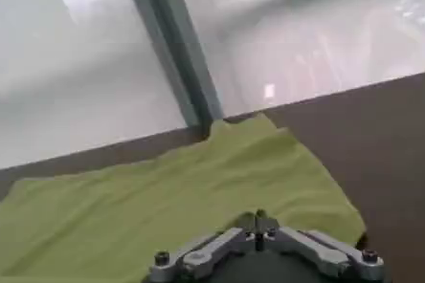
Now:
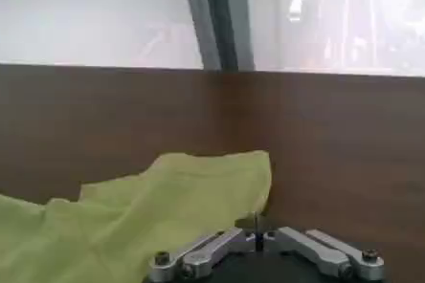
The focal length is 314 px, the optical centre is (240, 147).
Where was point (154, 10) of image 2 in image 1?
[144, 86]
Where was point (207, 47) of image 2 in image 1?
[185, 108]
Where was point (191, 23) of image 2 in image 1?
[172, 92]
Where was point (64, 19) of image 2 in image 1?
[77, 102]
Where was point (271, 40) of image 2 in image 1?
[229, 96]
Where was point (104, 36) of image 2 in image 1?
[108, 110]
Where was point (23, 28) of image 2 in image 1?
[44, 112]
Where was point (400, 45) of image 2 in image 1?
[315, 86]
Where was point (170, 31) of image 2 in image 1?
[157, 99]
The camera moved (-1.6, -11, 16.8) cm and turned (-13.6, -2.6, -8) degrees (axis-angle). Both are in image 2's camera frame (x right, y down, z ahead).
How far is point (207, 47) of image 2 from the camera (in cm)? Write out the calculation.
Same point in image 1: (185, 108)
Lens distortion: small
With the camera's turn undone = (185, 108) rotated by (13.6, 2.6, 8) degrees = (208, 22)
Shift in y = 22 - 47 = -25 px
Pixels from centre = 22 - 147 = -125 px
Depth = (focal length * move down - pixels from centre * move ahead) / shift = (314 * (-11) - (-125) * 16.8) / (-25) = (-3454 - (-2100)) / (-25) = -1354 / (-25) = 54.2 cm
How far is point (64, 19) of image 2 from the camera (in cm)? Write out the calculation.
Same point in image 1: (77, 102)
Lens distortion: small
With the camera's turn undone = (77, 102) rotated by (13.6, 2.6, 8) degrees = (97, 1)
Shift in x = 97 - 64 = 33 px
Pixels from centre = 97 - 240 = -143 px
Depth = (focal length * move right - pixels from centre * move ahead) / shift = (314 * (-1.6) - (-143) * 16.8) / 33 = (-502.4 - (-2402.4)) / 33 = 1900 / 33 = 57.6 cm
